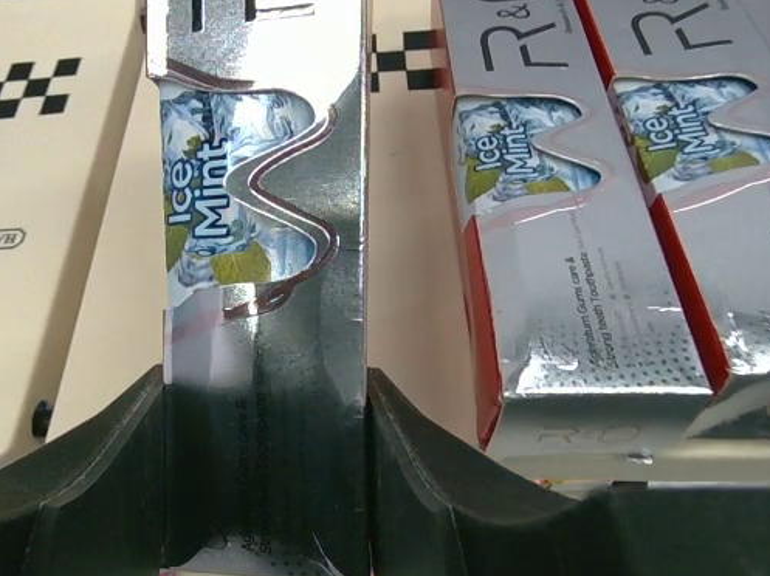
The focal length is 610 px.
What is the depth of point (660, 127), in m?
0.17
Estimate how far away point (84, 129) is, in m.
0.26
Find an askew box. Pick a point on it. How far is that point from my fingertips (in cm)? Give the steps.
Where the fingertips would meet: at (274, 378), depth ≈ 14.9 cm
Askew box: at (586, 356), depth ≈ 14.0 cm
Ahead = object depth - fingertip depth = 14.0 - 14.9 = -0.9 cm
Right of the fingertips ≈ 7.3 cm
Down from the fingertips ≈ -0.6 cm
Straight-line distance = sqrt(ahead^2 + right^2 + down^2) = sqrt((-0.9)^2 + 7.3^2 + (-0.6)^2) = 7.4 cm
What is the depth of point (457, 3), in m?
0.21
